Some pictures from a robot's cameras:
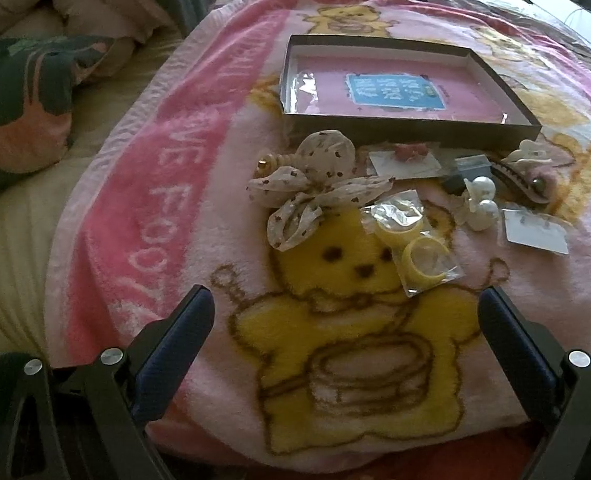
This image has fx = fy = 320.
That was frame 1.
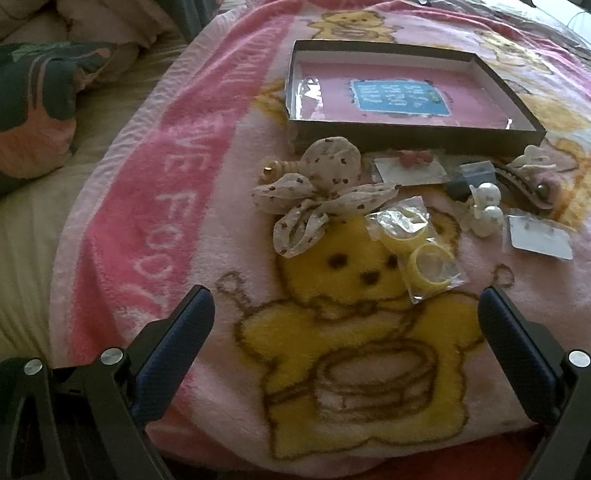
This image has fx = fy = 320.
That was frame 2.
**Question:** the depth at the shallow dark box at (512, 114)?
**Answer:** ~33.8cm.

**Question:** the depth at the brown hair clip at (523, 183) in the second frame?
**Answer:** ~25.4cm.

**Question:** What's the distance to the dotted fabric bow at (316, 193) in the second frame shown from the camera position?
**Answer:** ~24.9cm.

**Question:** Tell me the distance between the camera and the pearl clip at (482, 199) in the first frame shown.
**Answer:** ~23.3cm.

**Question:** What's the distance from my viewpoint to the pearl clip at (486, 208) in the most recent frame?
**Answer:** ~23.1cm.

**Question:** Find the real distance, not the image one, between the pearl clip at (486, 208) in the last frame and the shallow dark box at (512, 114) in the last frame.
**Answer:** ~22.3cm.

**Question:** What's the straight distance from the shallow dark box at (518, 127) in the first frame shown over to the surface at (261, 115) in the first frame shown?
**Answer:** ~29.5cm.

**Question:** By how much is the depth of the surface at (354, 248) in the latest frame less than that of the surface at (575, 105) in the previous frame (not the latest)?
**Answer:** 15.0cm.

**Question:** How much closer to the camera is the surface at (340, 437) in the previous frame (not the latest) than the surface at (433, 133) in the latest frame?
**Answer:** 8.9cm.

